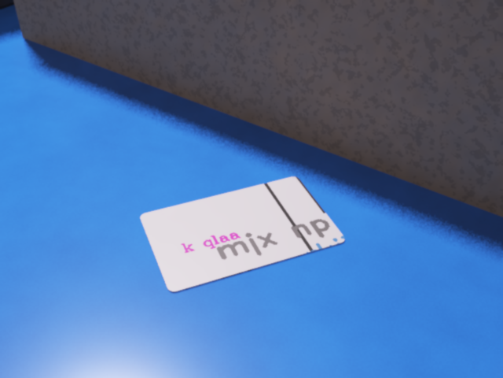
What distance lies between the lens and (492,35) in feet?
0.801

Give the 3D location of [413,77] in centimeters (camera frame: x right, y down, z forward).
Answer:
(7.7, -5.3, 27.5)

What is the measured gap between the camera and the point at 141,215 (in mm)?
283

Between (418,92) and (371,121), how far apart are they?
1.25 inches

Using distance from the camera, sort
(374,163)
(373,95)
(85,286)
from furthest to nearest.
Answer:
(374,163)
(373,95)
(85,286)

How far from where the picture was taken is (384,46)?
27.5 cm

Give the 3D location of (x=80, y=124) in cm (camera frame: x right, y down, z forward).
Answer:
(-10.3, -3.8, 34.8)

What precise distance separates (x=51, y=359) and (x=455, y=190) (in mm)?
205

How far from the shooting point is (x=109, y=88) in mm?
382

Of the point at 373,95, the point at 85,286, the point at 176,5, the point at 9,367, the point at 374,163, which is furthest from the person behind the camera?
the point at 176,5

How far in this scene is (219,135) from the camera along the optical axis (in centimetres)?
34.1

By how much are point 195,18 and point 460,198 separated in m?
0.177

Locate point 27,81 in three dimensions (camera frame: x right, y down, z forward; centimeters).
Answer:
(-15.0, -7.2, 38.9)

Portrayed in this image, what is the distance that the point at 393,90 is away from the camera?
0.934 feet

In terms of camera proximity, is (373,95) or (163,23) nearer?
(373,95)

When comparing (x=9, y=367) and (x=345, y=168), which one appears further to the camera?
(x=345, y=168)

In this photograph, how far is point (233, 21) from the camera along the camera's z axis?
0.319m

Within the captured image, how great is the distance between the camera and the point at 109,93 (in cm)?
37.8

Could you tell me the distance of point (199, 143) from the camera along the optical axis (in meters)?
0.333

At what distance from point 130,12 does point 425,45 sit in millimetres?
188

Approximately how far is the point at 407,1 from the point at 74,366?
0.206m

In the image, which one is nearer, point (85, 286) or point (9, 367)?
point (9, 367)

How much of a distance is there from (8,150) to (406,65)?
22.0cm
